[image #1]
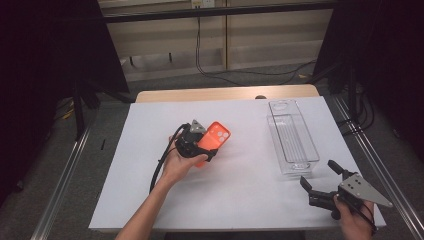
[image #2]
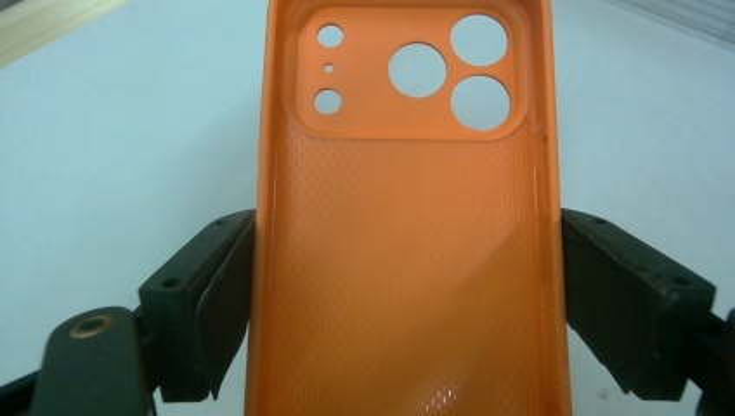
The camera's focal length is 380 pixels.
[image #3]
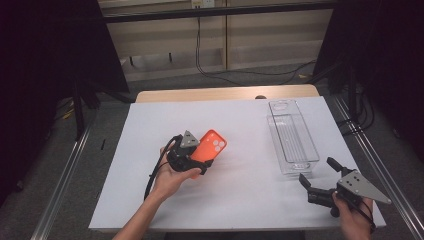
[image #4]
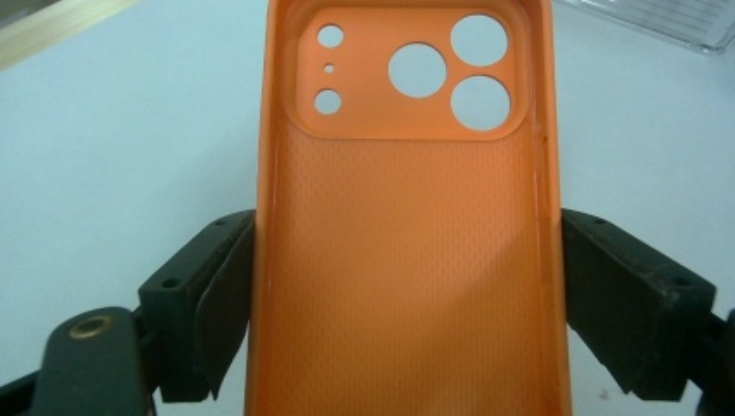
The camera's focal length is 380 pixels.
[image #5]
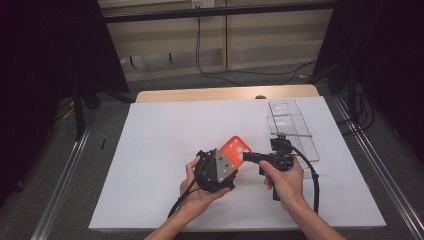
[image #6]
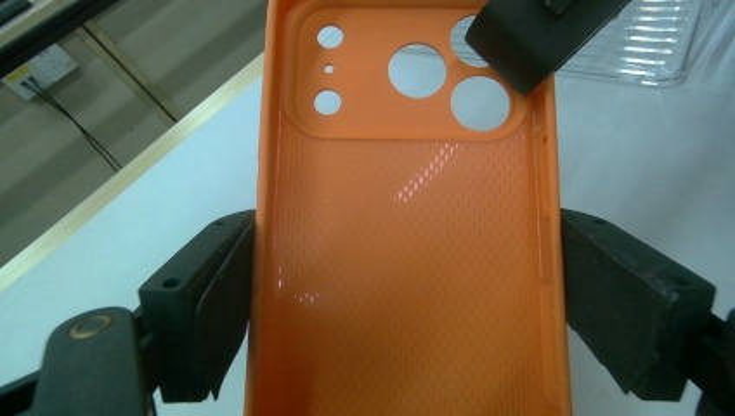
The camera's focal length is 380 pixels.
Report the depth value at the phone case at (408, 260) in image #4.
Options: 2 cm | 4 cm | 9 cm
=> 9 cm
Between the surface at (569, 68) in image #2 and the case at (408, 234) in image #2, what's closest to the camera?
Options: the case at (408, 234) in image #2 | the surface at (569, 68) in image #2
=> the case at (408, 234) in image #2
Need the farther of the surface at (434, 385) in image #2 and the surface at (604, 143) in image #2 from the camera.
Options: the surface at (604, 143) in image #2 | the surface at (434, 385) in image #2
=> the surface at (604, 143) in image #2
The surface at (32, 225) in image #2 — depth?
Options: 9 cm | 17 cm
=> 17 cm
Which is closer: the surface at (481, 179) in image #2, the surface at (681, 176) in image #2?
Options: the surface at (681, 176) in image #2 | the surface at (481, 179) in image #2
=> the surface at (481, 179) in image #2
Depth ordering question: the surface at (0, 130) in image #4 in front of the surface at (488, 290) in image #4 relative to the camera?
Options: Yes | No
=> No
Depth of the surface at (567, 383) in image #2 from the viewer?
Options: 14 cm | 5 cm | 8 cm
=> 8 cm
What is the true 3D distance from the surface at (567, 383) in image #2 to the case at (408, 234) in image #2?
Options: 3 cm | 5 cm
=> 5 cm
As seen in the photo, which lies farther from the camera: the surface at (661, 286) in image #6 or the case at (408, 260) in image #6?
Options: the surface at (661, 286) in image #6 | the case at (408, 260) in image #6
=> the case at (408, 260) in image #6
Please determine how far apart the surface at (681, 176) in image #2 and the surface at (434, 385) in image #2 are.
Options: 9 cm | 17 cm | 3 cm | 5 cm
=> 17 cm
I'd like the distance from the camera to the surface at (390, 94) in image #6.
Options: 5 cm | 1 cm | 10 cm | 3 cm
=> 10 cm
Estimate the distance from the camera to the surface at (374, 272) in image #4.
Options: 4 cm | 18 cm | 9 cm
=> 9 cm
